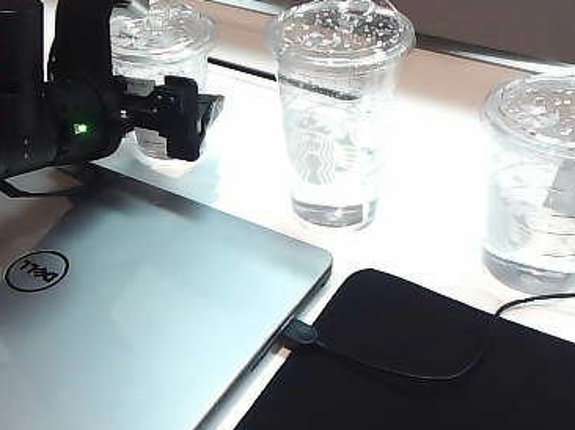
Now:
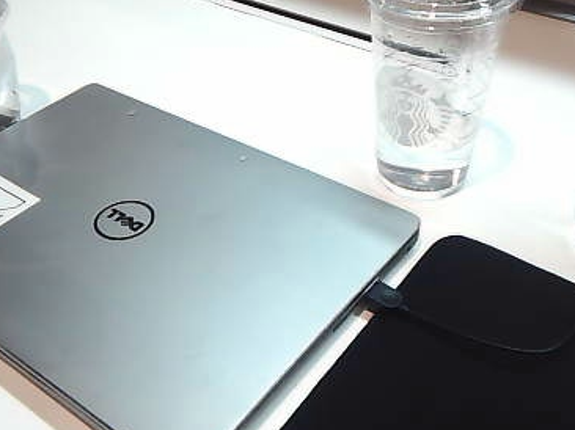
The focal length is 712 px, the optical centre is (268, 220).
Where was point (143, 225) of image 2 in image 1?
[57, 275]
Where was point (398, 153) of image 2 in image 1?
[309, 191]
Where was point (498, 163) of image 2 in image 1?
[406, 197]
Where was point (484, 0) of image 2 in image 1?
[378, 46]
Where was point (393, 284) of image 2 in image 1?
[308, 321]
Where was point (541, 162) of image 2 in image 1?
[445, 194]
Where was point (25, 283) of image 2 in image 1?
out of view
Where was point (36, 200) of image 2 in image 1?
out of view
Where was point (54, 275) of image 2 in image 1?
out of view
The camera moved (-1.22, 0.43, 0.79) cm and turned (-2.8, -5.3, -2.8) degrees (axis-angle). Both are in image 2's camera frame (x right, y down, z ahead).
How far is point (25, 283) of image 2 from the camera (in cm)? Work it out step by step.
In image 1: out of view, so can't triangulate
Depth by eye: about 43.2 cm
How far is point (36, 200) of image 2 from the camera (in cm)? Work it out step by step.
In image 1: out of view, so can't triangulate
Depth by eye: about 49.3 cm
